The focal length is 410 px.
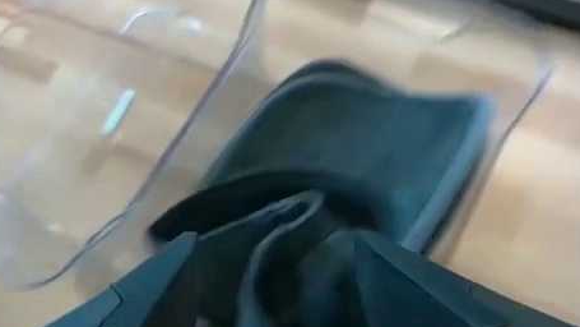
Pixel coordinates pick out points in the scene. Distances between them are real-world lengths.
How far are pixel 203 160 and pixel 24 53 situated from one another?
22.1 centimetres

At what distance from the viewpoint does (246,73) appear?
367 mm

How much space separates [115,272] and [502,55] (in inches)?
14.23

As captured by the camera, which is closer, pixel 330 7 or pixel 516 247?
pixel 516 247

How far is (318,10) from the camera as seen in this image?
1.267ft

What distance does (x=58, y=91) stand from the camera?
371mm

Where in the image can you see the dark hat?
(286, 231)

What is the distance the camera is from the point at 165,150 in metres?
0.346

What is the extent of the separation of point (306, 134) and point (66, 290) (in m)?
0.223

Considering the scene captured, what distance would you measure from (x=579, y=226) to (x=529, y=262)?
0.045 m

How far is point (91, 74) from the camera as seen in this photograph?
0.375 m

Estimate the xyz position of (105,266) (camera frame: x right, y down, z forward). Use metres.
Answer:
(-0.147, 0.081, 0.311)

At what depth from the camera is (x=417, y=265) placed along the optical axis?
3.41 inches

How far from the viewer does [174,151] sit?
0.345 meters

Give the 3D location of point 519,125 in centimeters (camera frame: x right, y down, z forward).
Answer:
(17.7, -2.9, 34.2)

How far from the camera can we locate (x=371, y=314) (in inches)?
3.83

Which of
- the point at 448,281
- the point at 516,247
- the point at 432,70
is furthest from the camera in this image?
the point at 432,70

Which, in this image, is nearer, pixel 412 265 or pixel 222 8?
pixel 412 265
